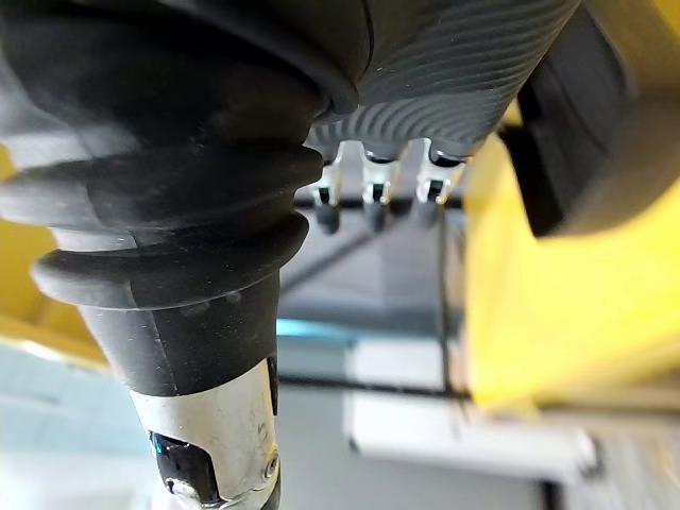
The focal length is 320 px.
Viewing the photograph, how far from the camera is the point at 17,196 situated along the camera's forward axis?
4.8cm

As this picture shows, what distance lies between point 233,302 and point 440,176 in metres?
0.12

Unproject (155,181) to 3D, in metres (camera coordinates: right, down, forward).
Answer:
(-0.025, -0.012, 0.046)

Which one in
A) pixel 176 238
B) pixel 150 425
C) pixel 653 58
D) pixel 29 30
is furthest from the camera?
pixel 653 58

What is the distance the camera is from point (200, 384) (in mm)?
73

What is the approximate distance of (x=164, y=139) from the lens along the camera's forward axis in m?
0.04

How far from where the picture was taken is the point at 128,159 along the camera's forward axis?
0.146ft

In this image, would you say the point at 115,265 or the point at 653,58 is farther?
the point at 653,58

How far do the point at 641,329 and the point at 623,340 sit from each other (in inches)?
0.76

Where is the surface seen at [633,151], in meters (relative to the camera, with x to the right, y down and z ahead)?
(0.191, -0.073, 0.198)

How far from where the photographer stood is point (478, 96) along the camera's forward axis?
8.5cm

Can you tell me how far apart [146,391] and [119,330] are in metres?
0.02

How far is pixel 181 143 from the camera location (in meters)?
0.05

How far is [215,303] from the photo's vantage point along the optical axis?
63 mm

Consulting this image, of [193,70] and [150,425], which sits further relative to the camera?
[150,425]

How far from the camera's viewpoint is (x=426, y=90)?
0.08 meters

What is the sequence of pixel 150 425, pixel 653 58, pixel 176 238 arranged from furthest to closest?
pixel 653 58 > pixel 150 425 > pixel 176 238

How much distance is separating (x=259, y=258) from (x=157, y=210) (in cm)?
2.0

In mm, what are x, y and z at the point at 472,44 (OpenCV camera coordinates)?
(29, -45, 65)

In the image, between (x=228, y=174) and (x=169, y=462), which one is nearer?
(x=228, y=174)

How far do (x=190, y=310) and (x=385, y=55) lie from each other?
6.3 centimetres

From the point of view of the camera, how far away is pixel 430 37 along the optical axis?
0.06 m

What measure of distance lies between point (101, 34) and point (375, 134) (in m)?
0.08
